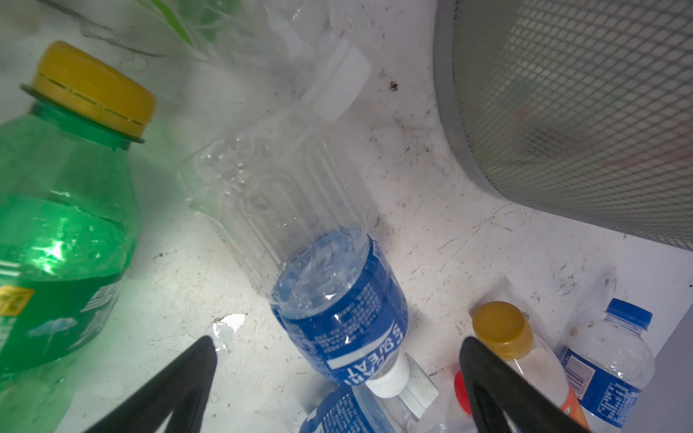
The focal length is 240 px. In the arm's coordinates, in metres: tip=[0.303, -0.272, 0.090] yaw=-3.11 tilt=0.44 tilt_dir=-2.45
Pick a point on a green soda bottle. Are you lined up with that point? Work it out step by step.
Green soda bottle: pixel (68, 203)
Where the gripper would land: (328, 334)
Error right in the image ≈ -0.083 m
Error up in the image ≈ 0.056 m
Image right, in the arm's axes = (cos(yaw), sin(yaw)) = (cos(-3.11), sin(-3.11)) = (-1.000, -0.032)
Image up, in the arm's axes = (-sin(yaw), cos(yaw)) = (0.032, -1.000)
Move = error right × image right + error up × image up = -0.083 × (-1.000, -0.032) + 0.056 × (0.032, -1.000) = (0.085, -0.053) m
Target = tip + move = (0.303, -0.272) + (0.085, -0.053) = (0.388, -0.325) m
Length of the move = √(0.085² + (-0.053)²) = 0.100 m
Lined up (within 0.02 m)? 0.100 ≥ 0.02, so no
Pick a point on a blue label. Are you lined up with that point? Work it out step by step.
Blue label: pixel (347, 339)
Where the gripper would land: (328, 334)
Error right in the image ≈ 0.008 m
Error up in the image ≈ -0.003 m
Image right, in the arm's axes = (cos(yaw), sin(yaw)) = (cos(-3.11), sin(-3.11)) = (-1.000, -0.032)
Image up, in the arm's axes = (-sin(yaw), cos(yaw)) = (0.032, -1.000)
Move = error right × image right + error up × image up = 0.008 × (-1.000, -0.032) + (-0.003) × (0.032, -1.000) = (-0.008, 0.003) m
Target = tip + move = (0.303, -0.272) + (-0.008, 0.003) = (0.295, -0.269) m
Length of the move = √((-0.008)² + 0.003²) = 0.009 m
Lined up (within 0.02 m)? 0.009 < 0.02, so yes
